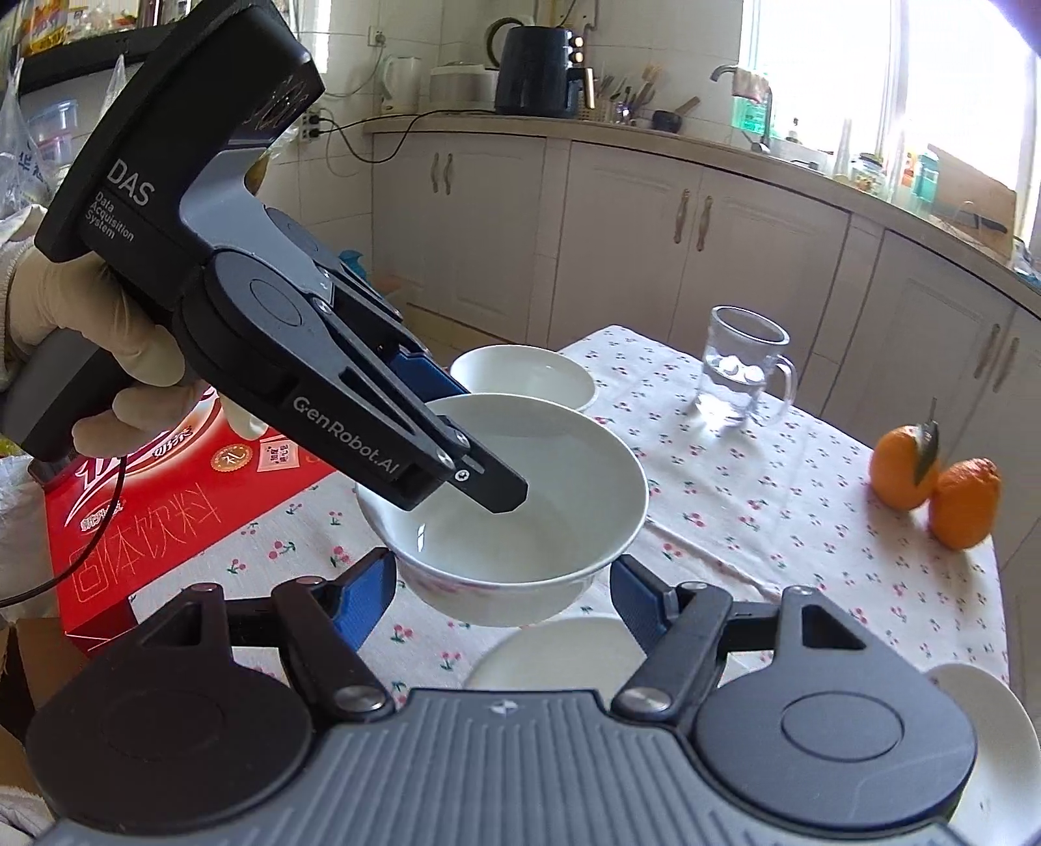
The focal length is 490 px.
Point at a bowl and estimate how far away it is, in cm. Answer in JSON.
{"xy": [507, 368], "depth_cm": 39.9}
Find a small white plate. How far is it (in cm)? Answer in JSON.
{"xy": [569, 653], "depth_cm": 21.7}
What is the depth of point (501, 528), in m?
0.186
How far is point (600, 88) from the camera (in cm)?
130.6
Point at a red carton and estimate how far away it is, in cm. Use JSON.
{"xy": [196, 483], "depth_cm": 34.4}
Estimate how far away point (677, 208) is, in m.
1.020
